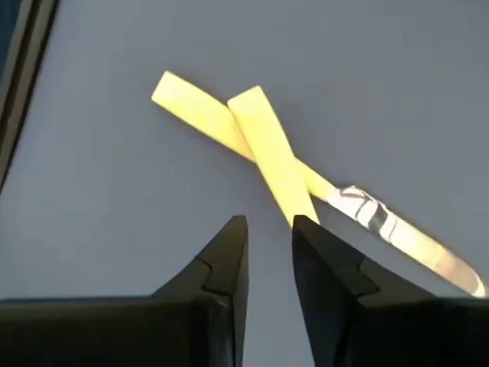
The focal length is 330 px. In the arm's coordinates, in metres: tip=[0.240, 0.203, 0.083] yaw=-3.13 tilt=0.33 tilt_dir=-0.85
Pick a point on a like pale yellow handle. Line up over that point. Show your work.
Like pale yellow handle: at (251, 107)
Spot straight below the gripper: (284, 204)
Error right in the picture: about -0.016 m
Error up in the picture: about 0.049 m
Picture right, in the arm's axes = (cos(yaw), sin(yaw)) = (cos(-3.13), sin(-3.13)) = (-1.000, -0.012)
Picture up, in the arm's axes = (-sin(yaw), cos(yaw)) = (0.012, -1.000)
Move = error right * picture right + error up * picture up = -0.016 * (-1.000, -0.012) + 0.049 * (0.012, -1.000) = (0.017, -0.049) m
New position = tip + move = (0.240, 0.203) + (0.017, -0.049) = (0.257, 0.154) m
Distance to move = sqrt(0.017^2 + (-0.049)^2) = 0.052 m
Lined up before moving (within 0.02 m)? 0.052 >= 0.02, so no
